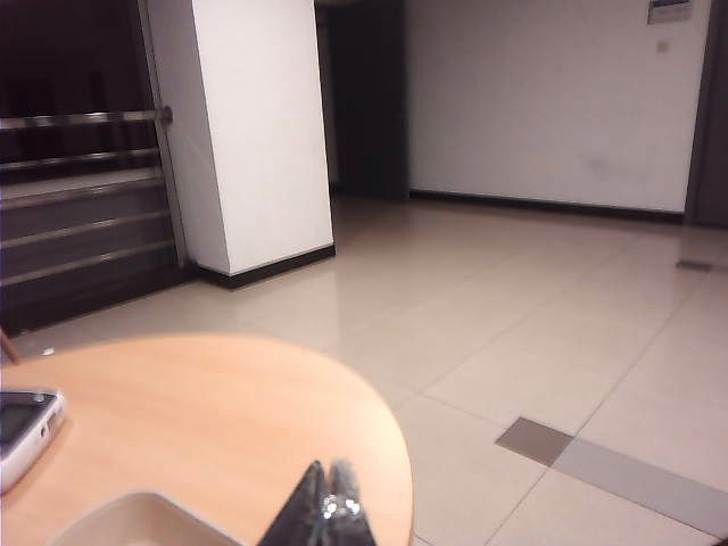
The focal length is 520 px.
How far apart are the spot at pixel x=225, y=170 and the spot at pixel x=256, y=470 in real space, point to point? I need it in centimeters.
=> 299 cm
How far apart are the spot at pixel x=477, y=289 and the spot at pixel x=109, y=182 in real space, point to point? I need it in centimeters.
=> 248 cm
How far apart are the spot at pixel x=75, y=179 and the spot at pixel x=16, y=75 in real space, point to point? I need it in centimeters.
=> 65 cm
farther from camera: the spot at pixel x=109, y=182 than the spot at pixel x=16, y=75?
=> yes
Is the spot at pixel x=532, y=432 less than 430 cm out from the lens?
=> yes
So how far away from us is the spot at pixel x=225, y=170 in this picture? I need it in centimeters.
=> 334 cm
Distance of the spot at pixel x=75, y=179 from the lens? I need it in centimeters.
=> 326 cm
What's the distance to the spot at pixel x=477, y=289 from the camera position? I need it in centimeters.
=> 332 cm
